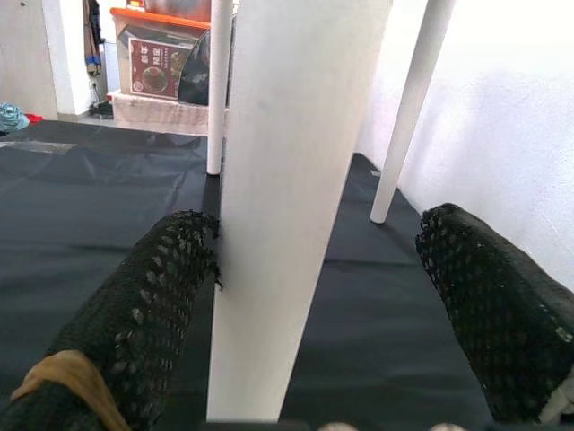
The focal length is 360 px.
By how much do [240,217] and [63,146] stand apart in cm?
79.5

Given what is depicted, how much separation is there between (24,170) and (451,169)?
73.1cm

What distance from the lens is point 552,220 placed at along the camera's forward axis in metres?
0.44

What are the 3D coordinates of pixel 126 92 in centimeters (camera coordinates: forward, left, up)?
(132.6, 60.1, 43.3)

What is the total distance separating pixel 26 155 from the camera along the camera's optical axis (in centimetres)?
66.9

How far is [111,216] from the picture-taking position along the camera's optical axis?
1.679ft

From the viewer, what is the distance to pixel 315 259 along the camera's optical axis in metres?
0.10

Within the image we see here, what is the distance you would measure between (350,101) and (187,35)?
1372 millimetres

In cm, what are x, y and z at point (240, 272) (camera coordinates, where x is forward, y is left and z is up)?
(9.5, 1.3, -1.6)

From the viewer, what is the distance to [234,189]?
0.09 meters

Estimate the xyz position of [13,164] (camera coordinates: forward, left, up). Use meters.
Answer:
(0.624, 0.479, 0.080)

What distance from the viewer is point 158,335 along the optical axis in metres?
0.07

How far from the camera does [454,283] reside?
83mm

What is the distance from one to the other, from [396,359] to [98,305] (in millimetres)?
337

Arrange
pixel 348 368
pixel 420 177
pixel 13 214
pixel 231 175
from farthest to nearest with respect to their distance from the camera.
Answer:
1. pixel 420 177
2. pixel 13 214
3. pixel 348 368
4. pixel 231 175

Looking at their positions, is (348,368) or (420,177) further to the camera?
(420,177)

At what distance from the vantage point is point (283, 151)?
0.08 meters

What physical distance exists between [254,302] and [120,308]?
4.2cm

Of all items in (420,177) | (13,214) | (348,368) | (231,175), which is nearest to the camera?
(231,175)

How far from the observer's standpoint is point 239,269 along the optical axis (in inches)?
3.74

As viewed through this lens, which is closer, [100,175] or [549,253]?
[549,253]

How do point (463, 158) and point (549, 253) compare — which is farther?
point (463, 158)

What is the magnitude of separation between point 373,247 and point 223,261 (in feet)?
1.51
